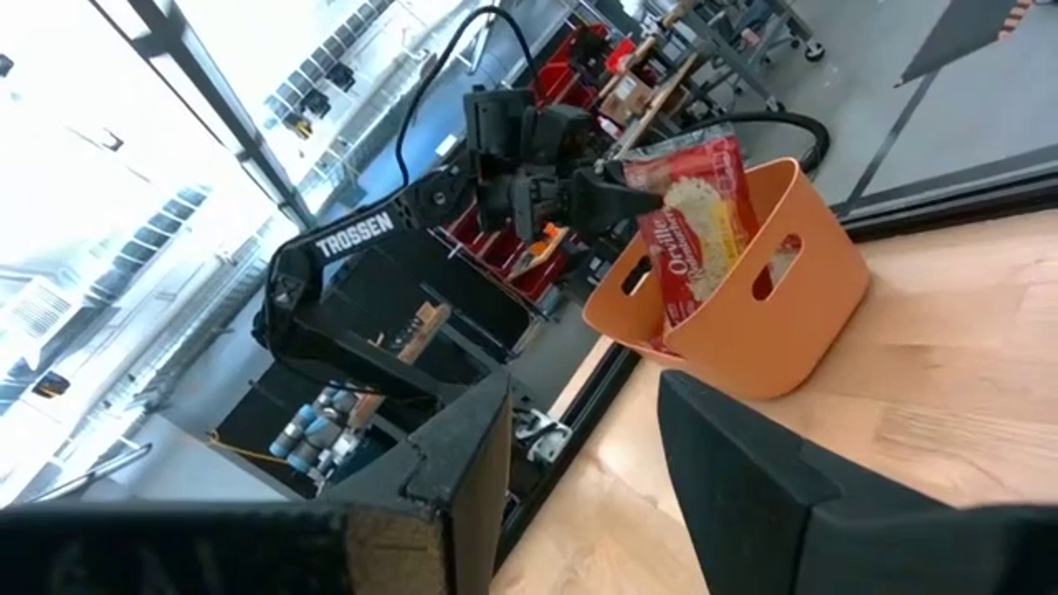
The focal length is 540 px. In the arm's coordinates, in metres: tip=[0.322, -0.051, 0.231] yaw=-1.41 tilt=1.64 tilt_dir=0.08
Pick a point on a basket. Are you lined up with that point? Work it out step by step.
Basket: pixel (751, 344)
Spot straight below the gripper: below the picture
Gap right in the picture ≈ 0.028 m
Gap up in the picture ≈ 0.281 m
Picture right, in the arm's axes = (cos(yaw), sin(yaw)) = (cos(-1.41), sin(-1.41)) = (0.160, -0.987)
Picture up, in the arm's axes = (-sin(yaw), cos(yaw)) = (0.987, 0.160)
Move = gap right × picture right + gap up × picture up = 0.028 × (0.160, -0.987) + 0.281 × (0.987, 0.160) = (0.282, 0.017) m
Goal = tip + move = (0.322, -0.051) + (0.282, 0.017) = (0.604, -0.034) m
Length of the move = √(0.282² + 0.017²) = 0.283 m
Lined up (within 0.02 m)? 0.283 ≥ 0.02, so no
